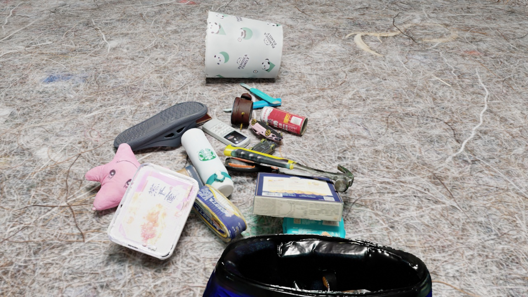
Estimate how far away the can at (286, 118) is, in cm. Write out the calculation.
Edges: (260, 113), (306, 127)
Physical span across the line of sight ≈ 14.1 cm
Apparent span = √((306 − 260)² + (127 − 113)²) = 48 px
Focal length ≈ 380 px
Distance = focal length × physical span ÷ apparent span = 380 × 14.1 ÷ 48 = 111.6 cm
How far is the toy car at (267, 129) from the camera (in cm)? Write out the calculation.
Edges: (249, 123), (282, 138)
Physical span across the line of sight ≈ 10.3 cm
Apparent span = √((282 − 249)² + (138 − 123)²) = 36 px
Distance = focal length × physical span ÷ apparent span = 380 × 10.3 ÷ 36 = 108.7 cm
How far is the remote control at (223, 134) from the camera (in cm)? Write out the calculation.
Edges: (206, 121), (246, 146)
Physical span across the line of sight ≈ 13.4 cm
Apparent span = √((246 − 206)² + (146 − 121)²) = 47 px
Distance = focal length × physical span ÷ apparent span = 380 × 13.4 ÷ 47 = 108.3 cm
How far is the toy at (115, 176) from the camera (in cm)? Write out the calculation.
Edges: (93, 202), (140, 163)
Physical span across the line of sight ≈ 14.0 cm
Apparent span = √((140 − 93)² + (202 − 163)²) = 61 px
Distance = focal length × physical span ÷ apparent span = 380 × 14.0 ÷ 61 = 87.2 cm
